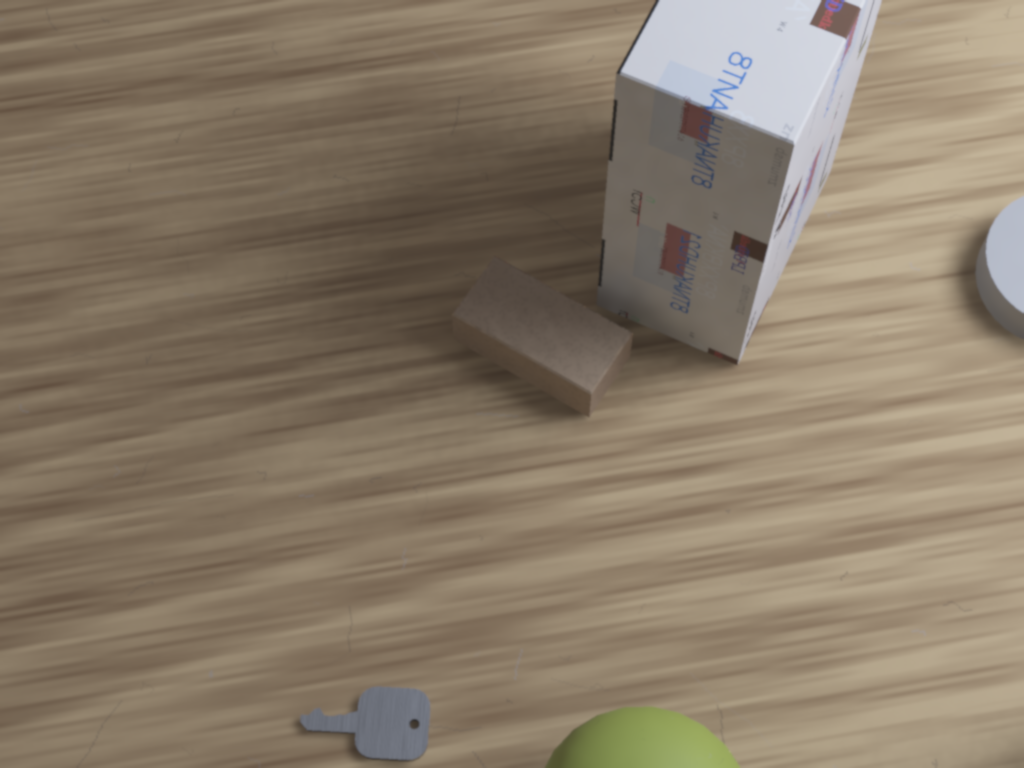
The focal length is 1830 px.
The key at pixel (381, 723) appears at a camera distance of 0.687 metres.
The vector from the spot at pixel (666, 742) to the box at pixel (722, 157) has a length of 0.200 metres.
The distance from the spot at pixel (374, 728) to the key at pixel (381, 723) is 0.003 metres.
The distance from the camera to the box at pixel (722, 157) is 0.620 metres.
